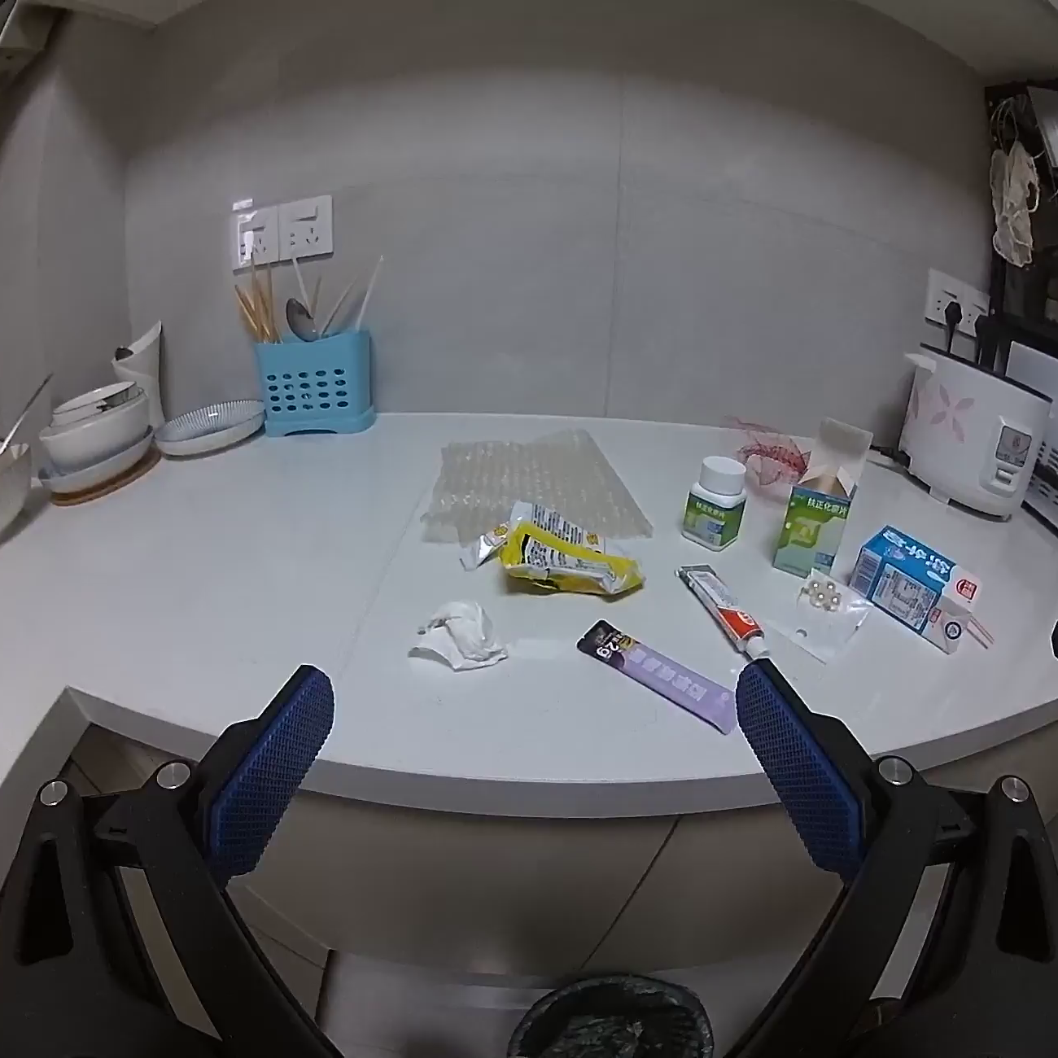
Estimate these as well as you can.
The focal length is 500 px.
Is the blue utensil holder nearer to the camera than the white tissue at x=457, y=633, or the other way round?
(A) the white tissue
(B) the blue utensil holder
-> (A)
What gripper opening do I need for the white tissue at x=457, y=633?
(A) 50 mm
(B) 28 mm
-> (A)
